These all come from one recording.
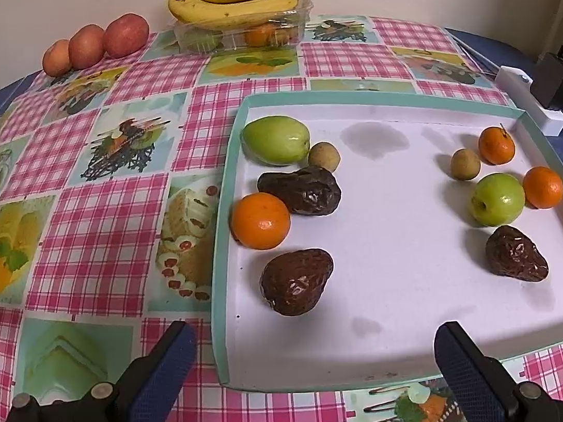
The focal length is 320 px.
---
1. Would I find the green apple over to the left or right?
right
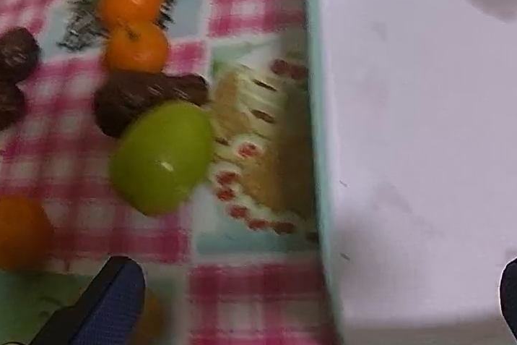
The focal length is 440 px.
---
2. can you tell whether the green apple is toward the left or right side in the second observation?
left
